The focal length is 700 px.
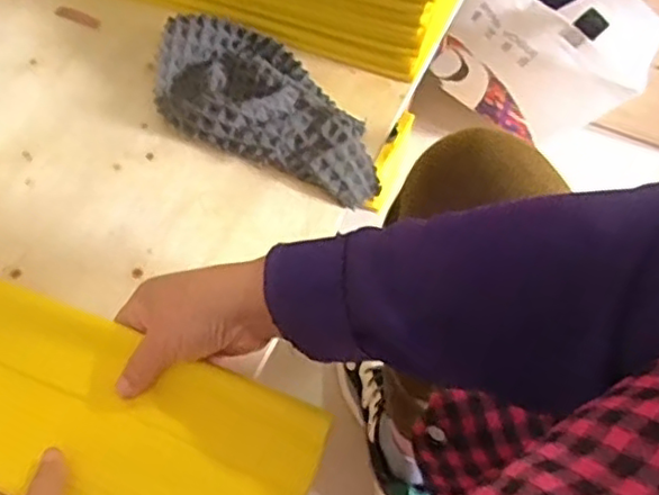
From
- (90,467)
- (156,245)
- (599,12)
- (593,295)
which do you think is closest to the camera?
(593,295)

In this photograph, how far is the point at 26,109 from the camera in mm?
579

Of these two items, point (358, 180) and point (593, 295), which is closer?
point (593, 295)

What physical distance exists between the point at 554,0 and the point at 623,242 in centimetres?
75.3

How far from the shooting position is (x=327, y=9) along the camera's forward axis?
0.57 meters

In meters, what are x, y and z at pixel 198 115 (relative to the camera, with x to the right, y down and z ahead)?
(-0.104, -0.105, 0.547)

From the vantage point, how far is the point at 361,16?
566mm

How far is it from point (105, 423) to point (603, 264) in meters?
0.30

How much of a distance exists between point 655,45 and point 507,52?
17.4 centimetres

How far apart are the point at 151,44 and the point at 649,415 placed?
510 millimetres

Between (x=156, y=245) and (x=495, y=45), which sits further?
(x=495, y=45)

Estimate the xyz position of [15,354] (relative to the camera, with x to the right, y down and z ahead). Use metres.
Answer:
(-0.208, 0.071, 0.445)

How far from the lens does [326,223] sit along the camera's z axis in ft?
1.75

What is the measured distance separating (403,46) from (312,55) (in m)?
0.08

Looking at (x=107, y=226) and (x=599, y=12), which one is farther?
(x=599, y=12)

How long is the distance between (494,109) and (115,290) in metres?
0.74

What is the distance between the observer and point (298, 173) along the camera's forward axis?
54.2cm

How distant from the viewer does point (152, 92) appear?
22.89 inches

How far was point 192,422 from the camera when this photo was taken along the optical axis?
16.47 inches

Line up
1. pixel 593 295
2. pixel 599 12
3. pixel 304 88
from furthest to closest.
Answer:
pixel 599 12 > pixel 304 88 > pixel 593 295

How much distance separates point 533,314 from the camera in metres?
0.35

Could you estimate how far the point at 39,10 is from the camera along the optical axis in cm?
64.3

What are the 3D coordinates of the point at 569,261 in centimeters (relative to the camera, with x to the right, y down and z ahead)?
(11.3, 0.7, 34.3)
